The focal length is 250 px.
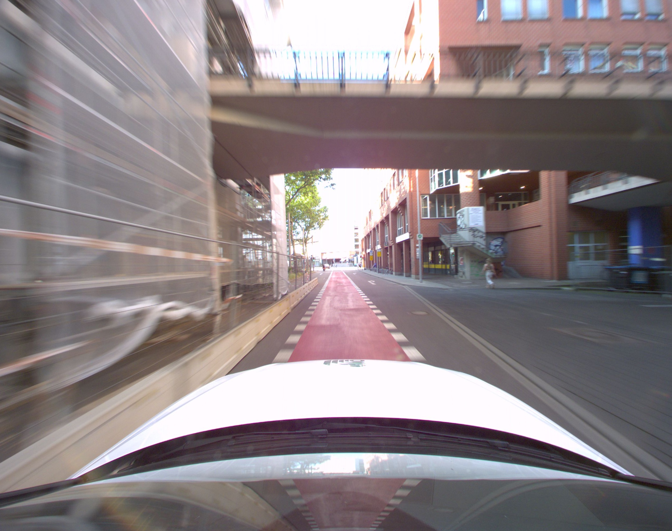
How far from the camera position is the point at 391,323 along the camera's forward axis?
6.58 meters

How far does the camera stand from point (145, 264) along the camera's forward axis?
3499mm

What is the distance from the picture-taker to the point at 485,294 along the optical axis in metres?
11.5

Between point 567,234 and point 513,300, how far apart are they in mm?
9682

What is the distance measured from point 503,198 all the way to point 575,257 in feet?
37.9

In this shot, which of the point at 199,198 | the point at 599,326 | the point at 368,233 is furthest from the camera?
the point at 368,233

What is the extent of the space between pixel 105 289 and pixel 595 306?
38.5 feet

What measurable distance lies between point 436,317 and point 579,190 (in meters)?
18.8

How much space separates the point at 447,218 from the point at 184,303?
21.4m

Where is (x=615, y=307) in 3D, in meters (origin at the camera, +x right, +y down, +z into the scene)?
(8.25, 1.30, 7.55)

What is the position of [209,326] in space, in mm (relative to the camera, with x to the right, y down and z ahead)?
(-3479, 1639, 6677)

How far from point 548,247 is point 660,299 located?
7213mm

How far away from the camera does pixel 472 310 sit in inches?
312

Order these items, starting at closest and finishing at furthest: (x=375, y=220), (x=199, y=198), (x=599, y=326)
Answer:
(x=199, y=198) → (x=599, y=326) → (x=375, y=220)

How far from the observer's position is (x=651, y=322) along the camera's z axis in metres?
5.83

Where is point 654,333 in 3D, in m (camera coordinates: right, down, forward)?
(6.41, 1.39, 5.14)

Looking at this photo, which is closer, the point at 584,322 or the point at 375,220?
the point at 584,322

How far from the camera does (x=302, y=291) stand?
37.7 ft

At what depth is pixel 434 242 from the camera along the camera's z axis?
28.2m

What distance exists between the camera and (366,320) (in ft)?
22.9

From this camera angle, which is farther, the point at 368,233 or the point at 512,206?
the point at 368,233

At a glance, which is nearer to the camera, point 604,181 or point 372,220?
point 604,181

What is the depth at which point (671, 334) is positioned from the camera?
196 inches
